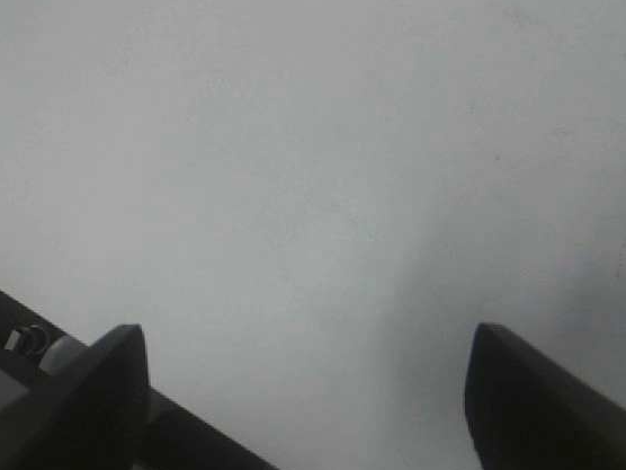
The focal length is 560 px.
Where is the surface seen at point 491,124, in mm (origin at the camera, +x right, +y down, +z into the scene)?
(77, -48, 244)

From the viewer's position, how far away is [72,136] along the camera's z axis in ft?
0.967

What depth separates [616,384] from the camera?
0.736 feet

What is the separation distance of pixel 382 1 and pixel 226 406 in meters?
0.200

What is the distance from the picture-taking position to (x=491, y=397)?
4.33 inches

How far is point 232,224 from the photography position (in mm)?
269

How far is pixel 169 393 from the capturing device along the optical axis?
0.886 feet

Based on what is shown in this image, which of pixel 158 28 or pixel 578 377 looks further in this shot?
pixel 158 28

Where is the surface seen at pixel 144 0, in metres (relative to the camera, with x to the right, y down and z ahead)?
(-0.088, -0.122, 0.291)

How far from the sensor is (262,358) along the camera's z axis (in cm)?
26.0

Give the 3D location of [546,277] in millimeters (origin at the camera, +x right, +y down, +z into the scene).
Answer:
(95, 17, 233)

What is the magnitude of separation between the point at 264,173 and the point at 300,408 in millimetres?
109

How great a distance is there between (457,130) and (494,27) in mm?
48

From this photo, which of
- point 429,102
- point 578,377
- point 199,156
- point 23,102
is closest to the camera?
point 578,377

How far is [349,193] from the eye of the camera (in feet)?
0.840

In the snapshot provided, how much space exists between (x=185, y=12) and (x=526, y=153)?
18.0cm

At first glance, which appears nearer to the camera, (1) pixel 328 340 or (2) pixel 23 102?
(1) pixel 328 340

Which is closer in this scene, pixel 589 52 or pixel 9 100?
pixel 589 52

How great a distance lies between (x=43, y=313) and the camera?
0.290 metres

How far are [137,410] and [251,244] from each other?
0.496ft

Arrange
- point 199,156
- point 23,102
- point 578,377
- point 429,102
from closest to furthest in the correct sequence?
point 578,377 < point 429,102 < point 199,156 < point 23,102

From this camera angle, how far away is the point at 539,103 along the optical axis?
0.240 meters

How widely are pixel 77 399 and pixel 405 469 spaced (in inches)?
7.29
